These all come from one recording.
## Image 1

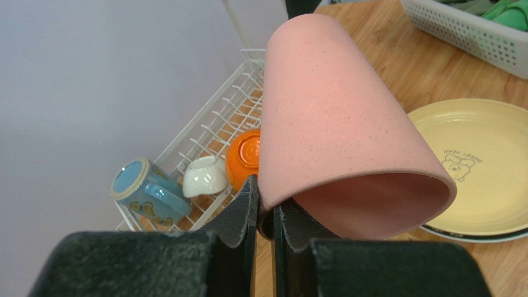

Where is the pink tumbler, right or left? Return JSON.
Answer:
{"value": "right"}
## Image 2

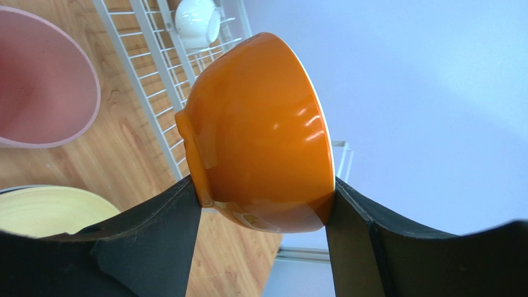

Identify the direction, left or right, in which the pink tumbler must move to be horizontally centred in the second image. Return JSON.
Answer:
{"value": "right"}
